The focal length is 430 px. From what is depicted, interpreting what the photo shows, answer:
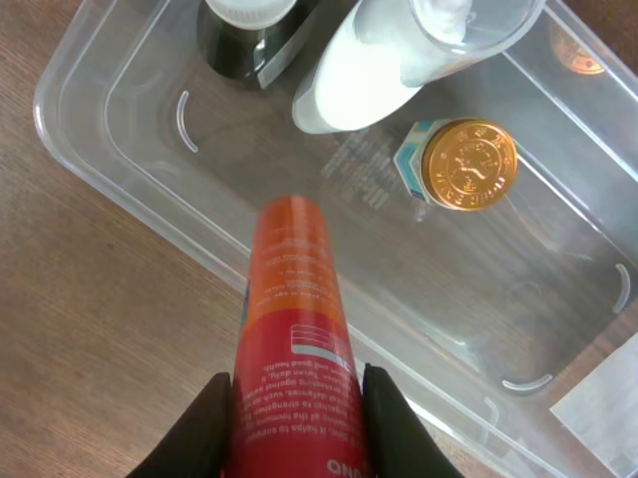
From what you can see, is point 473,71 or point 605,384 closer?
point 473,71

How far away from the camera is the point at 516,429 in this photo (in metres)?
0.299

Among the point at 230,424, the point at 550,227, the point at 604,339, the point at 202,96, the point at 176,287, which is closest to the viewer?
the point at 230,424

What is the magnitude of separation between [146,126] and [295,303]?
0.171 m

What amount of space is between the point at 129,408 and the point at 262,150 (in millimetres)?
181

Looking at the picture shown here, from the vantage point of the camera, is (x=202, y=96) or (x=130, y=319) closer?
(x=202, y=96)

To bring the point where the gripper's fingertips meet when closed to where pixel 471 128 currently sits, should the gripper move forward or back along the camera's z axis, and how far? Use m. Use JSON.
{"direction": "forward", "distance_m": 0.095}

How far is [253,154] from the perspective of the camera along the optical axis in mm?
234

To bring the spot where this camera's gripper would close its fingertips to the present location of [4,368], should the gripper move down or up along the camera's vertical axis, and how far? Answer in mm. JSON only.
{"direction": "down", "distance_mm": 45}

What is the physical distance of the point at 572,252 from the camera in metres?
0.272

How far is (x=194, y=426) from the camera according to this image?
67 millimetres

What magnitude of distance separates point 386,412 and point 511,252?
0.219m

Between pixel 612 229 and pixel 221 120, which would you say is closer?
pixel 221 120

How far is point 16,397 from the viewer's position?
0.251 m

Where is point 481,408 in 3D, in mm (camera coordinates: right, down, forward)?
(105, 111, 292)

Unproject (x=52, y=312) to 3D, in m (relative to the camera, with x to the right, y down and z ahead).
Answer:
(-0.158, 0.044, 0.240)

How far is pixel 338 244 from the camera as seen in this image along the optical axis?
252 mm

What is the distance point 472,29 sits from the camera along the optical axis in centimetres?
9.5

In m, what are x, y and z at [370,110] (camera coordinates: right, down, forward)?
(0.016, -0.040, 0.136)

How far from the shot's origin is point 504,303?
0.274 m

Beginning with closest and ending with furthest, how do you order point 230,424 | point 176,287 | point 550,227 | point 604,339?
1. point 230,424
2. point 176,287
3. point 550,227
4. point 604,339

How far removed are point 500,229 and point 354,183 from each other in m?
0.091

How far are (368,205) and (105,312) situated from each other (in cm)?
16.6

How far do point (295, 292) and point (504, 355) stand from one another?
23.0 cm

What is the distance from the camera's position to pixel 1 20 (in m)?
0.202

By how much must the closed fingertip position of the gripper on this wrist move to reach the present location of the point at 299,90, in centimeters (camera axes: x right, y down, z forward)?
(0.0, -10.4, 10.8)

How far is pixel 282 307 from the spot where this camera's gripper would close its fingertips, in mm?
20
